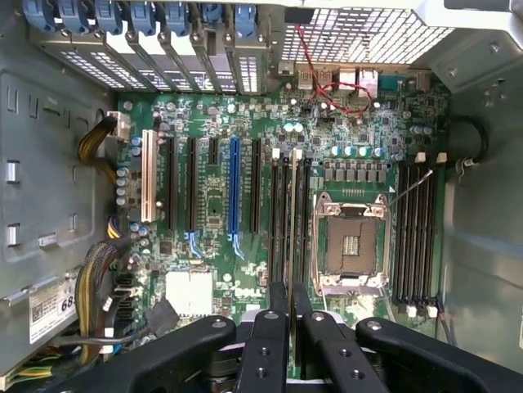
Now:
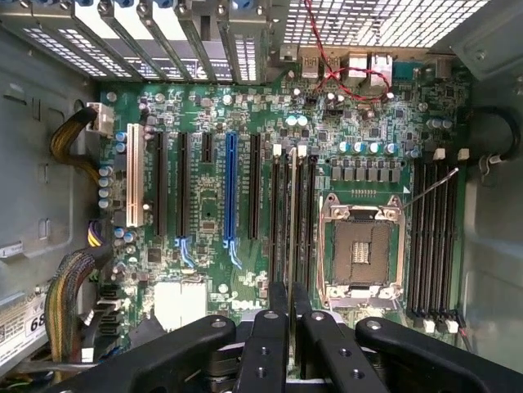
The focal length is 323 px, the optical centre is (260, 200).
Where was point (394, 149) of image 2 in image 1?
[380, 153]
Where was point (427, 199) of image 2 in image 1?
[410, 197]
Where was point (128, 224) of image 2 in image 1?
[143, 219]
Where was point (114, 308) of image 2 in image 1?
[130, 294]
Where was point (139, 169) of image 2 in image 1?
[153, 170]
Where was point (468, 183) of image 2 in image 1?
[447, 183]
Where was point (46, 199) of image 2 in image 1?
[74, 196]
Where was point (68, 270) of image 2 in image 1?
[94, 258]
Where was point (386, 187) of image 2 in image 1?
[373, 187]
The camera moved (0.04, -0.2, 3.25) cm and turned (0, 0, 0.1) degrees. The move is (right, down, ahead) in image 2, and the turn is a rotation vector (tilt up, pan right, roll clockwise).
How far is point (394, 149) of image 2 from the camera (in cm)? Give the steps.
In image 1: (380, 153)
Lens distortion: small
Corrected for the turn = (380, 153) rotated by (0, 0, -0.1) degrees = (380, 153)
Parallax in x = 380 - 394 = -14 px
Pixels from centre = 380 - 260 = 120 px
Depth = (focal length * move right - pixels from centre * move ahead) / parallax = (323 * 0.04 - 120 * 3.25) / (-14) = (12.92 - 390) / (-14) = -377.08 / (-14) = 26.9 cm
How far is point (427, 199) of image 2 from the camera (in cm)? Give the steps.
In image 1: (410, 197)
Lens distortion: small
Corrected for the turn = (410, 197) rotated by (0, 0, -0.1) degrees = (410, 197)
Parallax in x = 410 - 427 = -17 px
Pixels from centre = 410 - 260 = 150 px
Depth = (focal length * move right - pixels from centre * move ahead) / parallax = (323 * 0.04 - 150 * 3.25) / (-17) = (12.92 - 487.5) / (-17) = -474.58 / (-17) = 27.9 cm
